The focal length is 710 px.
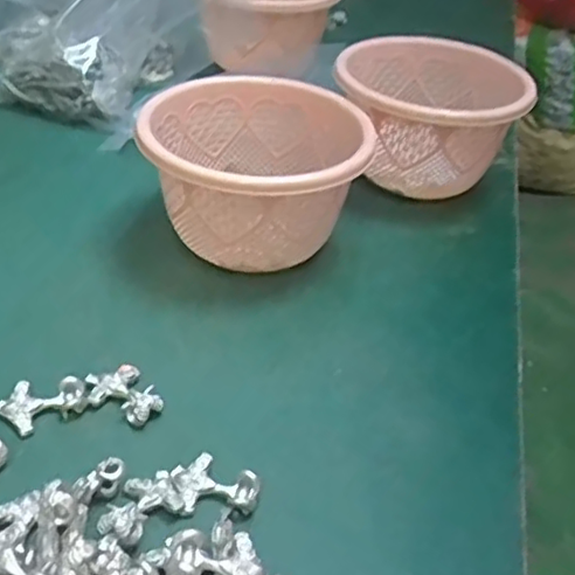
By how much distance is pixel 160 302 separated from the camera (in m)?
0.439

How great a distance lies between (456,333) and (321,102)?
0.186 meters

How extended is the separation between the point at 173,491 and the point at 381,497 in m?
0.100

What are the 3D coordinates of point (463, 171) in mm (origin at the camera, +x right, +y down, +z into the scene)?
(134, -89, 544)

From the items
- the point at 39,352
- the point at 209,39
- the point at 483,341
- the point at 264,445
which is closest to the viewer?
the point at 264,445

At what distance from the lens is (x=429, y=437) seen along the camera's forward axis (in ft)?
1.234

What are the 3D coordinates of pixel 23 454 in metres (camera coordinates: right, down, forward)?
(-0.127, 0.080, 0.344)

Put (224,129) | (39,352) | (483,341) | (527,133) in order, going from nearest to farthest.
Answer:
(39,352)
(483,341)
(224,129)
(527,133)

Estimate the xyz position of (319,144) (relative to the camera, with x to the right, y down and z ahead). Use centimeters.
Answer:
(2.3, -10.3, 51.1)

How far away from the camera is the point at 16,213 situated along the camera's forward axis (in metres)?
0.506

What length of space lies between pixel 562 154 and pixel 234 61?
179.1 cm

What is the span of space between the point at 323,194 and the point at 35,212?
219 millimetres

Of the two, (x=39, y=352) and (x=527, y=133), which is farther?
(x=527, y=133)

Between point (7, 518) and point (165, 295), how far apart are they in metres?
0.172

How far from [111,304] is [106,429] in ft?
0.321

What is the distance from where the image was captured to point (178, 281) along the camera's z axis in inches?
17.88

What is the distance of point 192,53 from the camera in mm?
670

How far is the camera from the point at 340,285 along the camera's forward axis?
48.9 cm

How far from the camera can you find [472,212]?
555 mm

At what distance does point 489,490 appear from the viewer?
357 mm

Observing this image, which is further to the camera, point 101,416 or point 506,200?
point 506,200

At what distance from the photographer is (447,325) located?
0.441 m

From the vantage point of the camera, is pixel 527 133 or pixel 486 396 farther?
pixel 527 133
